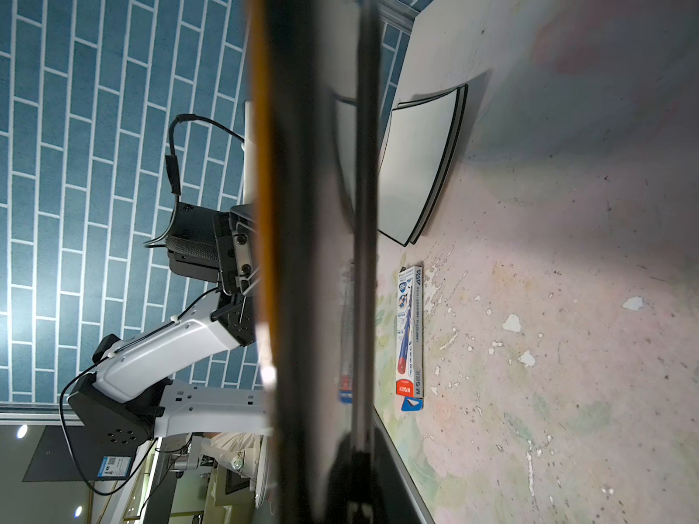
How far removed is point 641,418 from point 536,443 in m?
0.085

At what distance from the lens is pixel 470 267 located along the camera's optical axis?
0.379 m

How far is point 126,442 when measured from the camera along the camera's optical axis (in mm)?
365

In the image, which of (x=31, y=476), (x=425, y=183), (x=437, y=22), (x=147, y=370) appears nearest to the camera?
(x=147, y=370)

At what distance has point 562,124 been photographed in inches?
11.95

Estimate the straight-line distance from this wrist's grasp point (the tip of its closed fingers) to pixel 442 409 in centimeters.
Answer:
33.4

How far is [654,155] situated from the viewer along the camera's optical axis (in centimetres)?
23.1

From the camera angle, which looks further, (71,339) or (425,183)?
(71,339)

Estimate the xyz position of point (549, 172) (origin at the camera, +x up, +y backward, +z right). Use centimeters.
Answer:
(8.3, -30.6, 20.0)

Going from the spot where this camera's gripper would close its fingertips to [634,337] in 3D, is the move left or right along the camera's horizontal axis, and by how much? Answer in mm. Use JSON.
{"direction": "right", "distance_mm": 210}

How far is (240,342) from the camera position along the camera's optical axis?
1.112 ft

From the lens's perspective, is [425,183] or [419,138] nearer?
[425,183]

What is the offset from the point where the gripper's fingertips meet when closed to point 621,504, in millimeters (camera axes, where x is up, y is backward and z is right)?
(-105, -113, 194)

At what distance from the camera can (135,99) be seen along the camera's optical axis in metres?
0.596

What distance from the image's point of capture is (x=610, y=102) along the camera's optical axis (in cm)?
26.7

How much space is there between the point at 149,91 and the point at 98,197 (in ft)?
0.757

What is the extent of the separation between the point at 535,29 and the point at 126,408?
0.656 meters

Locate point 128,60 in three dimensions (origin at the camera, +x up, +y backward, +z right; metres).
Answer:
(0.366, -0.580, -0.433)

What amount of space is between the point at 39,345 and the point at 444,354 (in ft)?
2.834

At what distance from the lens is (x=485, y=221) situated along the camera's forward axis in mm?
371

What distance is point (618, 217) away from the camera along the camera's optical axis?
0.801 feet

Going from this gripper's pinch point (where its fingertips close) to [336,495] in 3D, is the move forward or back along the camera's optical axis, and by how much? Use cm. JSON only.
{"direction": "back", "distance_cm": 2.7}

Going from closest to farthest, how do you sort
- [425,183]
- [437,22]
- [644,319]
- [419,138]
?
[644,319], [425,183], [419,138], [437,22]

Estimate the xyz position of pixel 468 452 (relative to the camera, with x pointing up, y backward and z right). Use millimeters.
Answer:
(-200, -328, 133)

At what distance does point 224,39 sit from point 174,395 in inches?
25.40

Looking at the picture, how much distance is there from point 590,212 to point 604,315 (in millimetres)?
84

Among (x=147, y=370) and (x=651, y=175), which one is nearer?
(x=651, y=175)
